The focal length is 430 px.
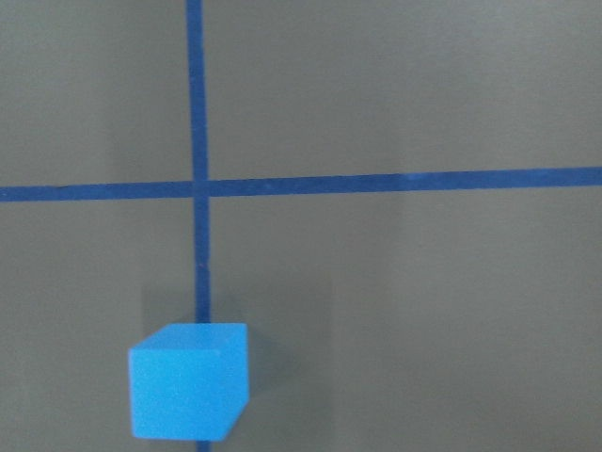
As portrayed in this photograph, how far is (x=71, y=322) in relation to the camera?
0.287 meters

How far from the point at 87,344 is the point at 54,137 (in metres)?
0.136

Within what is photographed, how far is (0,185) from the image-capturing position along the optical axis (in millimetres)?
287

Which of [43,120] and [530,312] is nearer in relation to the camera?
[530,312]

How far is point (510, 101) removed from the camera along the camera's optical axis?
233 mm

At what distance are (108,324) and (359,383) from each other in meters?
0.165

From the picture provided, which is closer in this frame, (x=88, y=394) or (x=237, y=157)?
(x=237, y=157)

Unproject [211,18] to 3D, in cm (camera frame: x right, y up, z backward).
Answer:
(-5.3, 12.1, -25.5)

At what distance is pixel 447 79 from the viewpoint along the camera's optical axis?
0.237 meters

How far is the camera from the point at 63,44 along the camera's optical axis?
0.890 ft

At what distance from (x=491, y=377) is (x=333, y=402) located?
0.303 feet

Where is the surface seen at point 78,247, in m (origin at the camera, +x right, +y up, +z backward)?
(-0.144, -0.015, -0.281)

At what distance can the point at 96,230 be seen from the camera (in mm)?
278

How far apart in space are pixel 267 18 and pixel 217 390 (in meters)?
0.205

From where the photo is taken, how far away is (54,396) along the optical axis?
0.294 metres

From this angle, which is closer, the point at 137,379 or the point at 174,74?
the point at 137,379

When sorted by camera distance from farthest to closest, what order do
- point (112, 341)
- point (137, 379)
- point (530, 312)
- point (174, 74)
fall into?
point (112, 341) → point (174, 74) → point (530, 312) → point (137, 379)

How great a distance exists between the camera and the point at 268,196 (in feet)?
0.848

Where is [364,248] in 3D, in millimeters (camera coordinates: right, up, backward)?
(37, -14, -252)

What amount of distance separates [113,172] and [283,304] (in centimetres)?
13.5

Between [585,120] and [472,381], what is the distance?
15.5cm

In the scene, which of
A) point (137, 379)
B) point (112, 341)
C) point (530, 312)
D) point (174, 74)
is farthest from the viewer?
point (112, 341)

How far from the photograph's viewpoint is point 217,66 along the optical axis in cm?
25.7
